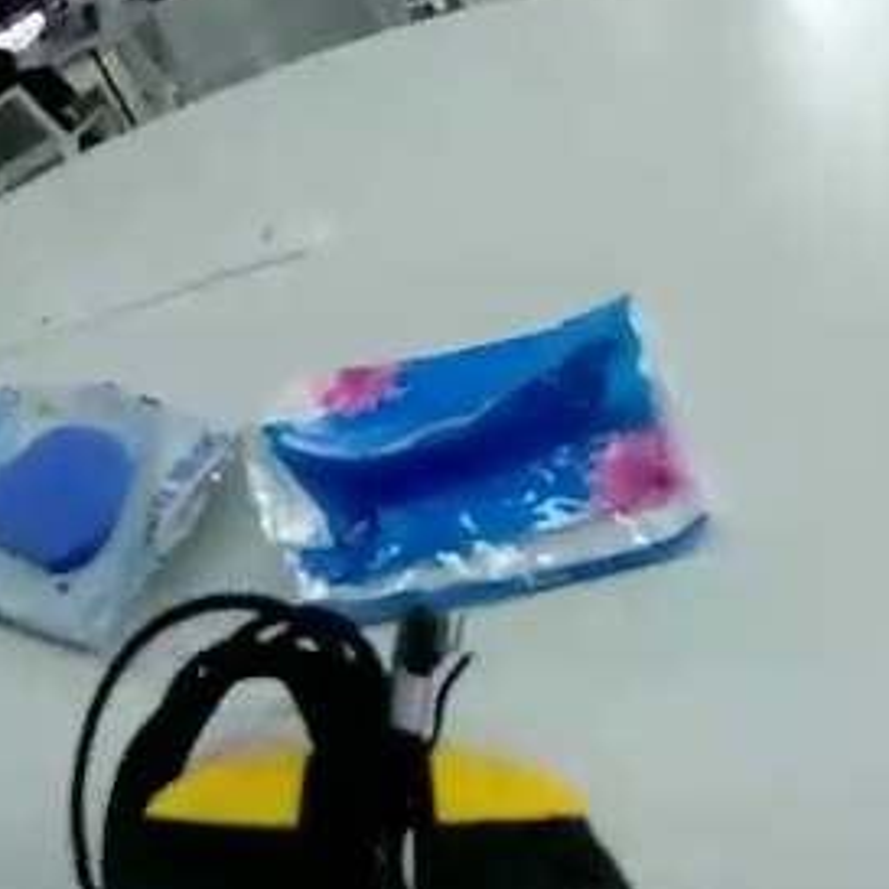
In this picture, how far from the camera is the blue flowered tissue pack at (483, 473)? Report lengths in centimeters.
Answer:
21.7 cm
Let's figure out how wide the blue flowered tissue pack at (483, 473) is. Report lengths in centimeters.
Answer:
13.6 cm
